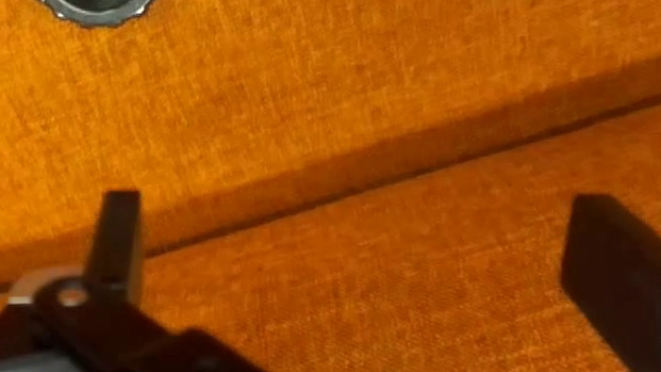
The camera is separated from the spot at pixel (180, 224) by 40.8 cm.
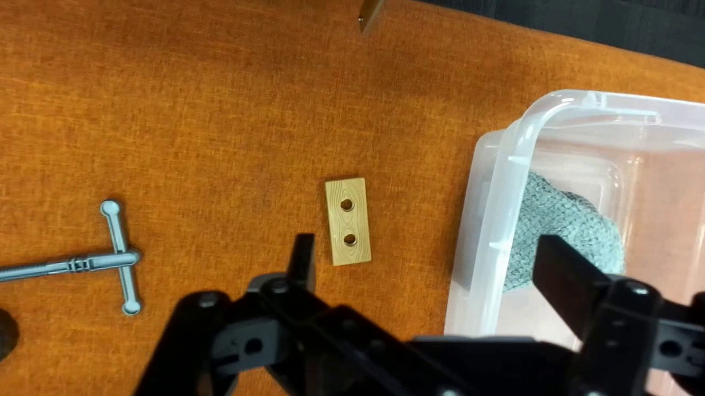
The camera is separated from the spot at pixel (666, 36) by 97.5 cm.
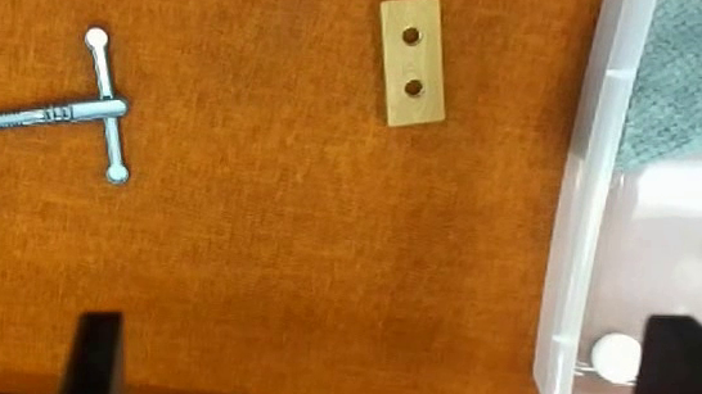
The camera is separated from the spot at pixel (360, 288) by 74.1 cm.
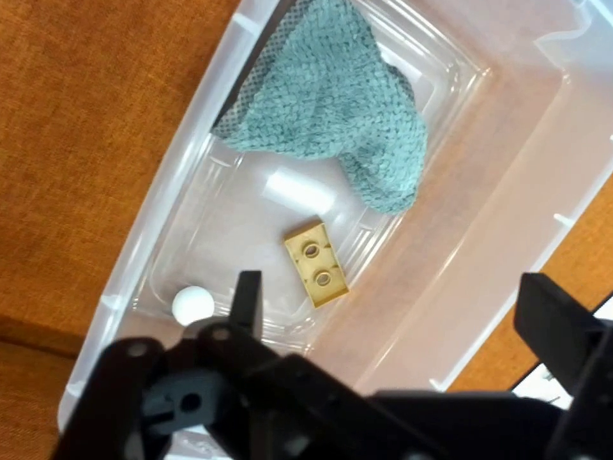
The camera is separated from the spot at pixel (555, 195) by 35.4 cm.
